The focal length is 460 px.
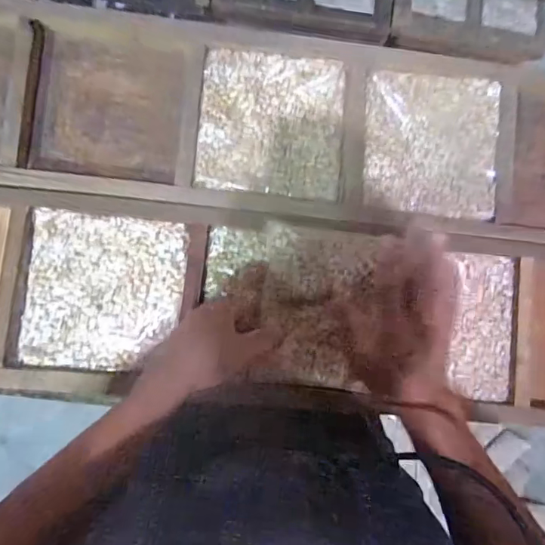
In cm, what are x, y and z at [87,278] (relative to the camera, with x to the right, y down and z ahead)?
(-20.6, 0.7, 53.4)

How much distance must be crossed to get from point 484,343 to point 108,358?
442 mm

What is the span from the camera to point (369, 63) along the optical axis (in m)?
0.549

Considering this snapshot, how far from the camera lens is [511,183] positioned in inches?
21.72

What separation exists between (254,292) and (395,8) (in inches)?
17.16

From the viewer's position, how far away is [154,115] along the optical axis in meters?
0.569

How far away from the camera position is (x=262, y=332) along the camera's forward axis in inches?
19.69

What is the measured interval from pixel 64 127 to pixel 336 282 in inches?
14.94

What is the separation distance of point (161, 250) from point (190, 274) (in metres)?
0.043

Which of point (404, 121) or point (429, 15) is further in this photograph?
point (429, 15)

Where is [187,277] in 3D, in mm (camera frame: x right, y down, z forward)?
(-96, 5, 538)

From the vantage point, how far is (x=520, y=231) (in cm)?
54.5

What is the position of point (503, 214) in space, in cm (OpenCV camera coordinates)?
(28.5, -7.2, 54.4)

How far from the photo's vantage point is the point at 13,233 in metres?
0.532

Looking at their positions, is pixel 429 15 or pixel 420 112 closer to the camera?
pixel 420 112

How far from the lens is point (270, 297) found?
1.729 ft

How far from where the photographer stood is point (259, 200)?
1.775ft

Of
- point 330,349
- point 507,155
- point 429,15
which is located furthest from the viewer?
point 429,15

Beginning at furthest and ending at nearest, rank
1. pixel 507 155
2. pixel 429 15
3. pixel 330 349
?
pixel 429 15
pixel 507 155
pixel 330 349

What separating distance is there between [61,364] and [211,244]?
212 millimetres

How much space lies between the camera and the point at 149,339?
1.742 ft

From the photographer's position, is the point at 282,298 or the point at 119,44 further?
the point at 119,44

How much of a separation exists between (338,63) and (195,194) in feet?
0.781
